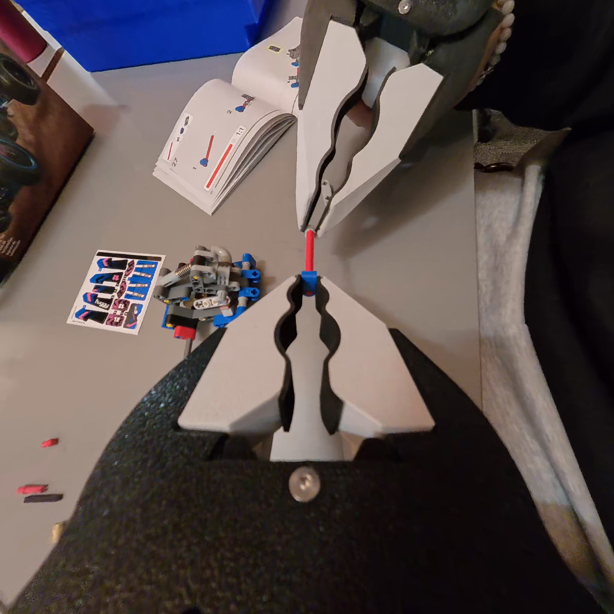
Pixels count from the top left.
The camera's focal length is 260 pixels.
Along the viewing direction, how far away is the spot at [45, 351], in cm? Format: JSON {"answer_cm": 24.5}
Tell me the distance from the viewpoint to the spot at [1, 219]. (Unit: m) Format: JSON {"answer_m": 0.266}
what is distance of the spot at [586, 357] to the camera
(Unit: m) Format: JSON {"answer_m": 0.177}
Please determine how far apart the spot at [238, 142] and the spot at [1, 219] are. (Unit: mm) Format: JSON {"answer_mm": 259}
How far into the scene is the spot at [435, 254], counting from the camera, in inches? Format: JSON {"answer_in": 7.8}
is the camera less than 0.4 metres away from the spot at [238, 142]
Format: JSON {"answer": true}
